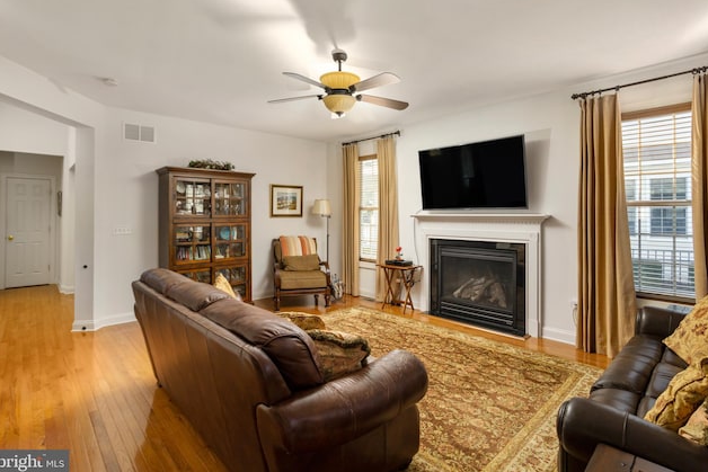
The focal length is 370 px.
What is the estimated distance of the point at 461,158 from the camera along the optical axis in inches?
178

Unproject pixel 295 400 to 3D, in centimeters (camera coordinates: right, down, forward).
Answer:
(-21, 60, 133)

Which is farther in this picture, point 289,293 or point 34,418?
point 289,293

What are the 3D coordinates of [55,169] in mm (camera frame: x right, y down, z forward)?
(-5704, -1274, 6976)

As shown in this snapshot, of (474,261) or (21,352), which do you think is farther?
(474,261)

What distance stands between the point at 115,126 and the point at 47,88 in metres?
0.96

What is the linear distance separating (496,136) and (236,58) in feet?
9.83

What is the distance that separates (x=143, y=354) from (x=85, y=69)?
2686 mm

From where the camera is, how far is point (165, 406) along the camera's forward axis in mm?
2568

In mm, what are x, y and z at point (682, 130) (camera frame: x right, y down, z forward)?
(2862, -924, 3210)

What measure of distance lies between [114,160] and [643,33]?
5426mm

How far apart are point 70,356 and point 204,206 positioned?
2.23 m

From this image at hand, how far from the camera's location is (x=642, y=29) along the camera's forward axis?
2651 millimetres

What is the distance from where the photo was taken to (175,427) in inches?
90.8

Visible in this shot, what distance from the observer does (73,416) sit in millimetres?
2401

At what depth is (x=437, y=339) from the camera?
393 centimetres

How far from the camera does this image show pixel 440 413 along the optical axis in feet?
8.09

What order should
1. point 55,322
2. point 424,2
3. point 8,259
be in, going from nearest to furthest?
1. point 424,2
2. point 55,322
3. point 8,259

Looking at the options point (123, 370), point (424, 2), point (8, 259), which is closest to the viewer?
point (424, 2)

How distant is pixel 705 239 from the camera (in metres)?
3.00

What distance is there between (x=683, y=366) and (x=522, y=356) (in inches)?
55.4

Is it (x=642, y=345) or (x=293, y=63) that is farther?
(x=293, y=63)

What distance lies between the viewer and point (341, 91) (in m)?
2.93
